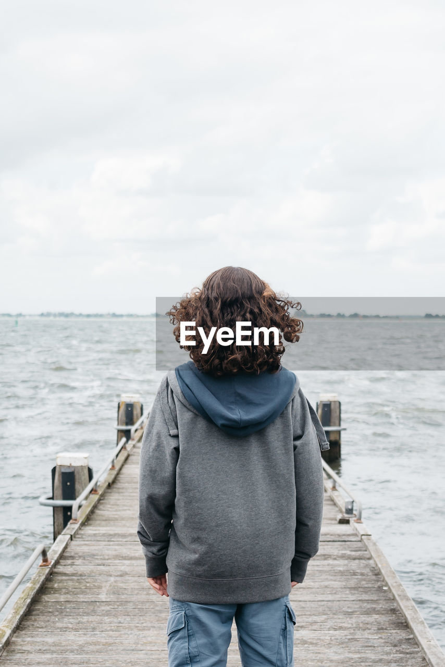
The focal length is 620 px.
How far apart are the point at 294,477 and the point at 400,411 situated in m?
19.6

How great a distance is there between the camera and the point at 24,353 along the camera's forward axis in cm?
5638

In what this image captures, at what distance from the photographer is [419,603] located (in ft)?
21.8

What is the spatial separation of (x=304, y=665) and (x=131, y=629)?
1170 millimetres

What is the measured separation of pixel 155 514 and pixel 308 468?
530 millimetres

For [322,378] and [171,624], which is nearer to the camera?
[171,624]

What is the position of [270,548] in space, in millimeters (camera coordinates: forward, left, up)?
(2006, -157, -701)

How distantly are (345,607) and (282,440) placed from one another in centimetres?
299

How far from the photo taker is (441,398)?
82.9 feet

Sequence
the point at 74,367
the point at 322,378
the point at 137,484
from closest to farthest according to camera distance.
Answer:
the point at 137,484 → the point at 322,378 → the point at 74,367

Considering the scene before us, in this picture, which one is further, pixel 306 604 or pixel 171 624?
pixel 306 604

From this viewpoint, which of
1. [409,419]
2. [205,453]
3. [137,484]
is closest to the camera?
[205,453]

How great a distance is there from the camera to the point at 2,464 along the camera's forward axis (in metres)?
12.6

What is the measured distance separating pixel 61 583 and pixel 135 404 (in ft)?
22.8

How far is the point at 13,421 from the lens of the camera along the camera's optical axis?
59.1ft

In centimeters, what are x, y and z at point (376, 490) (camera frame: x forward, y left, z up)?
(1066, -268, -272)

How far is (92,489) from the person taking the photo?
7281mm

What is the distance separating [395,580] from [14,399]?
20397 millimetres

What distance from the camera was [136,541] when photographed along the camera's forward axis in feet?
19.2

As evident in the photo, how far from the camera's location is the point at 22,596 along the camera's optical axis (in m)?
4.40

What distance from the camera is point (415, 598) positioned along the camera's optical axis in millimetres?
6738

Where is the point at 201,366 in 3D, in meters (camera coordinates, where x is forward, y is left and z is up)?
(1.98, 0.07, -0.11)
